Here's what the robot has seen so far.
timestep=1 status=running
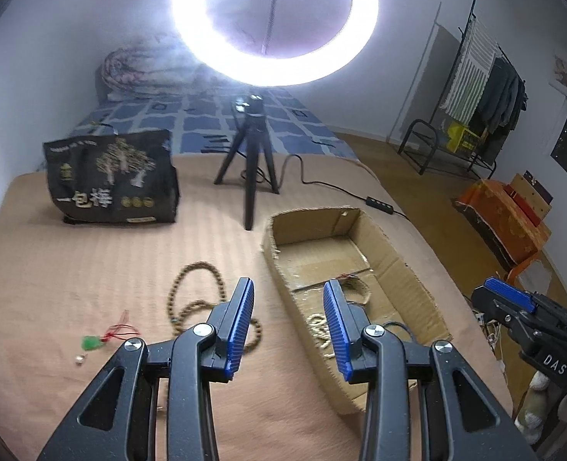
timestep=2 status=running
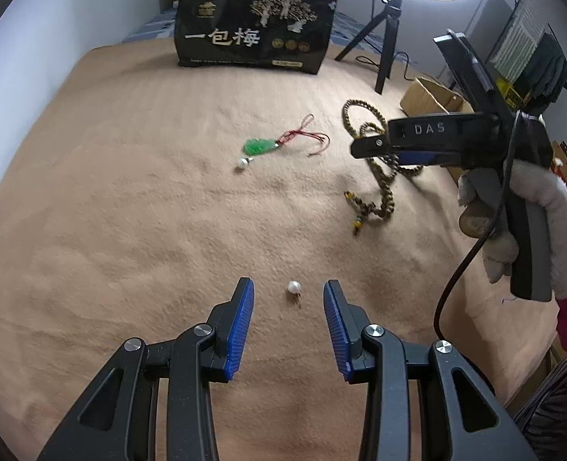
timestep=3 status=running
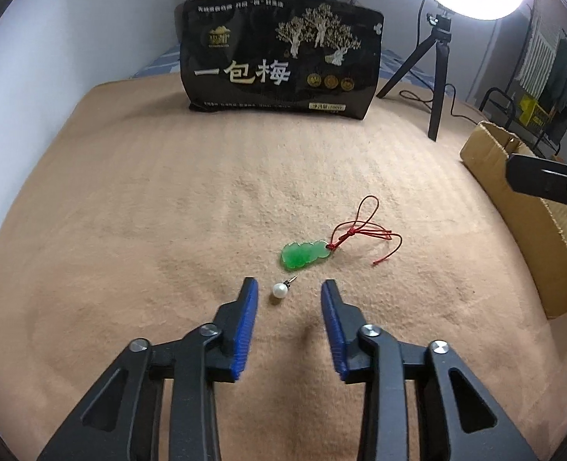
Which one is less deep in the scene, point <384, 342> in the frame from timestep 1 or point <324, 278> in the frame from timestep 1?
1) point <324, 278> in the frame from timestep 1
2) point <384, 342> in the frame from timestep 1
2) point <384, 342> in the frame from timestep 1
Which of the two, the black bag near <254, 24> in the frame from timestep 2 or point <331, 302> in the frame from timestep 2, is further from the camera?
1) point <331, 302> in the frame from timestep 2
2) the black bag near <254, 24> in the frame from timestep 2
2) the black bag near <254, 24> in the frame from timestep 2
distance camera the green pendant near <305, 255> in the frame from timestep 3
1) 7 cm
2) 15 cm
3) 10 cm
2) 15 cm
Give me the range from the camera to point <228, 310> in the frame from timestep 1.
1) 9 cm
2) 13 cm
1) 9 cm
